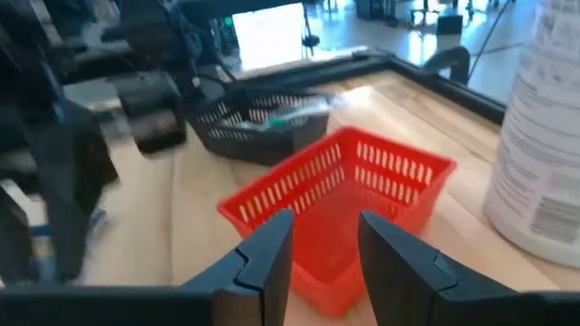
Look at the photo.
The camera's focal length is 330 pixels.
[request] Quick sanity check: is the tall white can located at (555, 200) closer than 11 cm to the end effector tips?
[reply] No.
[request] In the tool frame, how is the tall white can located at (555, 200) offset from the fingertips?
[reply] Right: 15.1 cm, down: 3.7 cm and forward: 8.8 cm.
